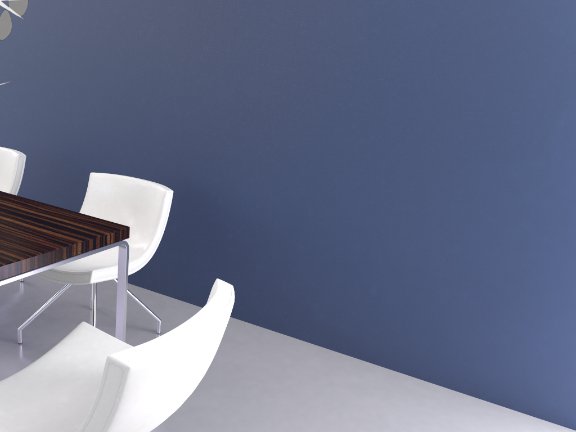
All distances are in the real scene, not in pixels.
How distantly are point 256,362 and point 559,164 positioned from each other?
1.69 metres

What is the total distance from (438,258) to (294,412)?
38.7 inches

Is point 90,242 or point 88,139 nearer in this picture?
point 90,242

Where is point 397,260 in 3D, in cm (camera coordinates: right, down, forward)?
(55, 22, 250)

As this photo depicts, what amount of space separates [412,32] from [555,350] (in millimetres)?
1589

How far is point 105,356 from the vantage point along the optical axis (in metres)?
1.59

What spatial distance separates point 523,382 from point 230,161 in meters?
1.85

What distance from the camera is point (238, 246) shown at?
2.87 meters

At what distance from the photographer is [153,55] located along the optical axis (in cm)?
285

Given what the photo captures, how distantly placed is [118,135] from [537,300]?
2.48 metres

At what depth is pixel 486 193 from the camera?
2.27m

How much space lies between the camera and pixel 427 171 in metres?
2.36

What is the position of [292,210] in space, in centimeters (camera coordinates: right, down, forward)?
(2, -3, 268)

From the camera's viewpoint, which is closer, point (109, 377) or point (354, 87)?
point (109, 377)

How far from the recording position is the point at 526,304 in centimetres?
229

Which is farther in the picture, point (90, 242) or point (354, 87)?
point (354, 87)

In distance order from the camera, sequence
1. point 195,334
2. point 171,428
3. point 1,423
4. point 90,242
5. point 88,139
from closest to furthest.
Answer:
point 195,334 → point 1,423 → point 90,242 → point 171,428 → point 88,139

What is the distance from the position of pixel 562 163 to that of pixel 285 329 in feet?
5.36

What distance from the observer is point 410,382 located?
8.30 ft

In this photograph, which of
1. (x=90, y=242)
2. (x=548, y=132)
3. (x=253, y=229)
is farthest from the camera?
(x=253, y=229)

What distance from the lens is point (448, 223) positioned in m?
2.36

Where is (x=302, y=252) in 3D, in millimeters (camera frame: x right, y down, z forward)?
(78, 200, 2707)

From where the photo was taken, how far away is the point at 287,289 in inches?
110
